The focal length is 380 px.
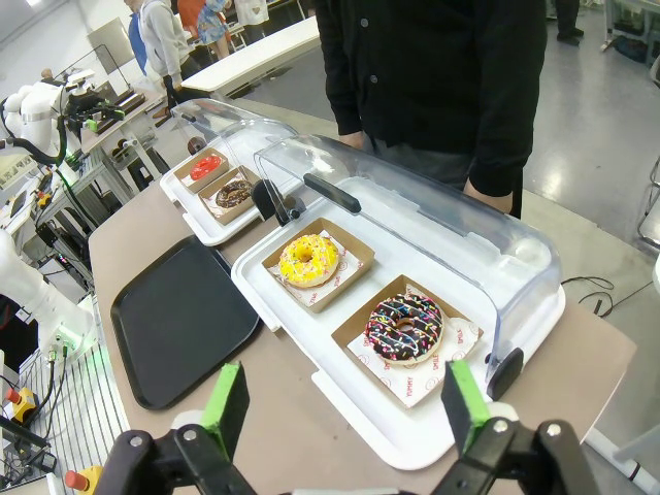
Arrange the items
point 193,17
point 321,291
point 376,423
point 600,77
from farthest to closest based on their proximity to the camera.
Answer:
point 193,17
point 600,77
point 321,291
point 376,423

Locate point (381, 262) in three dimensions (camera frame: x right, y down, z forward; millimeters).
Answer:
(83, 5, 544)

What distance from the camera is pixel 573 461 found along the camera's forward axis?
2.76 inches

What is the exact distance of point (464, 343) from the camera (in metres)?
0.400

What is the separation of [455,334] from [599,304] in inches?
36.87

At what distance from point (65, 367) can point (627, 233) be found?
1912 mm

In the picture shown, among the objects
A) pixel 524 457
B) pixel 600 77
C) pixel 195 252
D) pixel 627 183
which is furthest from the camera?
pixel 600 77

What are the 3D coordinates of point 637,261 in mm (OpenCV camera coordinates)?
(1107, 7, 998)

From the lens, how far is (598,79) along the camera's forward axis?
171.3cm

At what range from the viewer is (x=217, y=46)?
301.2cm

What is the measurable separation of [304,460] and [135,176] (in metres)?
2.417

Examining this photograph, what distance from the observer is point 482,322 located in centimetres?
41.9

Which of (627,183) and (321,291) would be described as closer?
(321,291)

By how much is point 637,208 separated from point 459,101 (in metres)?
1.217

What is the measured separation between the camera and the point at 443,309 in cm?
44.1

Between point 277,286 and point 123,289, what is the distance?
413 mm

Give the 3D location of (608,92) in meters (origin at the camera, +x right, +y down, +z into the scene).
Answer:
(1.680, -0.986, 1.600)

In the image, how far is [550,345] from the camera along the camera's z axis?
0.366 metres

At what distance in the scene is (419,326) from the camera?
0.421m

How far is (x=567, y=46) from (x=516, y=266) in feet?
9.748

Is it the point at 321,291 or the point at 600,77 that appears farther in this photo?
the point at 600,77

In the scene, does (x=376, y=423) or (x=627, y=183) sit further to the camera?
(x=627, y=183)

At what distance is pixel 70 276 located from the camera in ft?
7.191
